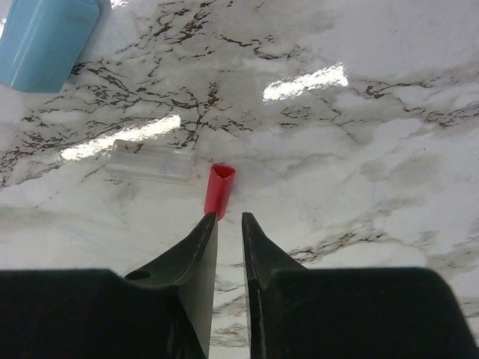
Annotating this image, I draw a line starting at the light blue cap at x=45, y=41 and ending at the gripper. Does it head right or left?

right

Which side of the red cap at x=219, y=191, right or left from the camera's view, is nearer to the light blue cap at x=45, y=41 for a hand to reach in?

left

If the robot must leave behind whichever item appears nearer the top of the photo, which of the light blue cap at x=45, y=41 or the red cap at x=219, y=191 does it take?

the red cap

